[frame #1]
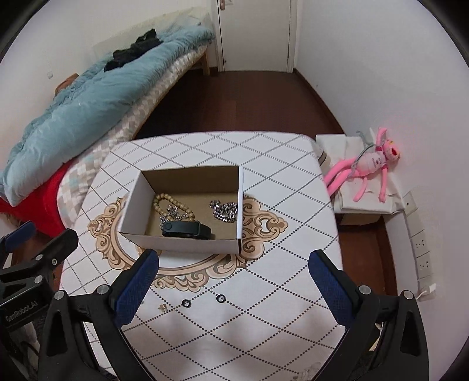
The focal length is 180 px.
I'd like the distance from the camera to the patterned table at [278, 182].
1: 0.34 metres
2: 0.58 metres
1
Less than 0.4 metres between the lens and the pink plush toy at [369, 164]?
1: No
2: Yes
1
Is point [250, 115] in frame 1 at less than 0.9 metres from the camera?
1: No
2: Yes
1
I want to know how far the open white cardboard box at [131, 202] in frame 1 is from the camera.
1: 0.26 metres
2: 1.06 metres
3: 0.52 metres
1
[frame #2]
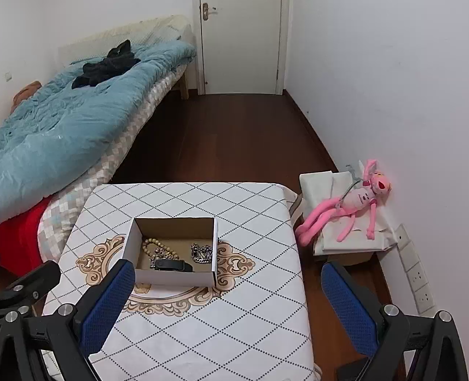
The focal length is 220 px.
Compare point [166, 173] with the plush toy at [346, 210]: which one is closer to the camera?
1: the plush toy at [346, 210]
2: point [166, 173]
1
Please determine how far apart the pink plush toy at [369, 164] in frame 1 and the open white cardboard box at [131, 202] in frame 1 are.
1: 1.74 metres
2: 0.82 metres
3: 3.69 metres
2
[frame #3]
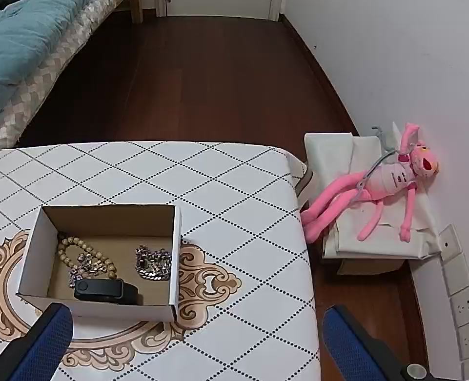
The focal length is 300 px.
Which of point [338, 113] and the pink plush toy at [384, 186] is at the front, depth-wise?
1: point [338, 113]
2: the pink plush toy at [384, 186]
2
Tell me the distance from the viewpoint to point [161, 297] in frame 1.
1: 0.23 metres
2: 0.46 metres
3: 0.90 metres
1
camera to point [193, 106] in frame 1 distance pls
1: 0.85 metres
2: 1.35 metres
2
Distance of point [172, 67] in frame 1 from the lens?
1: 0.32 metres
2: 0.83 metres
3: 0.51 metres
2
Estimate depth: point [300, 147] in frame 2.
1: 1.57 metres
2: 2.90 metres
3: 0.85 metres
1
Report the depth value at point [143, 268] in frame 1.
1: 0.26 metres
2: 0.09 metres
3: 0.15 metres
2
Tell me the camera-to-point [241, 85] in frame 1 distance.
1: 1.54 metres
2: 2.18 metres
1
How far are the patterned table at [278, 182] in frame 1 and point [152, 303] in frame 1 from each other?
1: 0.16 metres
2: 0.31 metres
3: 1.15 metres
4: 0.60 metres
2
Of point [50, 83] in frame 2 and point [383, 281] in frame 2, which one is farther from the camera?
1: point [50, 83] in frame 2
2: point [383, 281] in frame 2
1
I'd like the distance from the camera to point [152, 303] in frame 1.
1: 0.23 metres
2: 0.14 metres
1
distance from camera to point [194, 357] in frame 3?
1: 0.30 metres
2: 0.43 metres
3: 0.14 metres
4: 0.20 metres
1
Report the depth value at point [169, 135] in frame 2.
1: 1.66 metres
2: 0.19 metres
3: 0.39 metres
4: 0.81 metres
1
